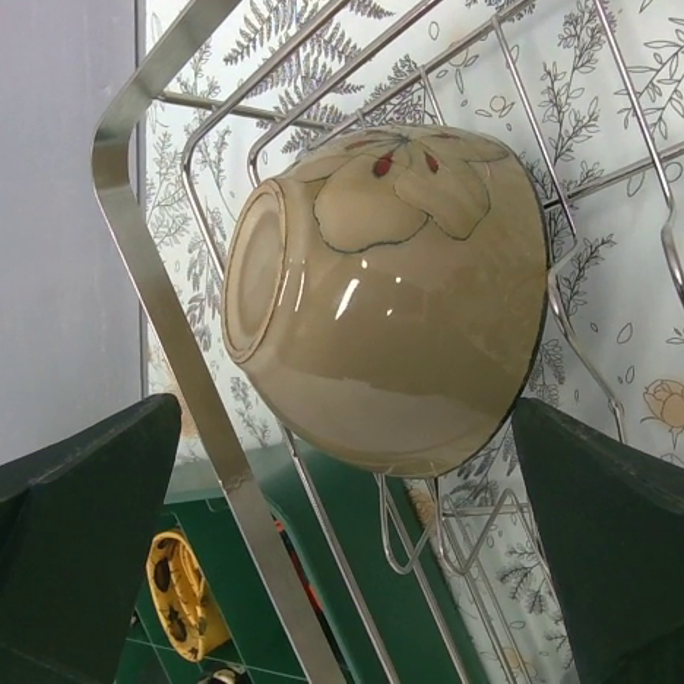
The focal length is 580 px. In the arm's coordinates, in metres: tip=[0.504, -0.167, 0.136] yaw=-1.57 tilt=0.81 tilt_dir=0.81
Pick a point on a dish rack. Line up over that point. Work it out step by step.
Dish rack: pixel (250, 497)
Going straight down, the gripper lands at: (345, 407)
Offset right in the picture ≈ -0.046 m
Offset up in the picture ≈ -0.051 m
Picture right, in the arm's axes = (cos(yaw), sin(yaw)) = (cos(-1.57), sin(-1.57)) = (0.001, -1.000)
Picture up, in the arm's axes = (-sin(yaw), cos(yaw)) = (1.000, 0.001)
Move = offset right × picture right + offset up × picture up = -0.046 × (0.001, -1.000) + (-0.051) × (1.000, 0.001) = (-0.051, 0.046) m
New position = tip + move = (0.504, -0.167) + (-0.051, 0.046) = (0.453, -0.121) m
Distance to move = √((-0.051)² + 0.046²) = 0.069 m
Lined up already (within 0.02 m)? 0.069 ≥ 0.02, so no
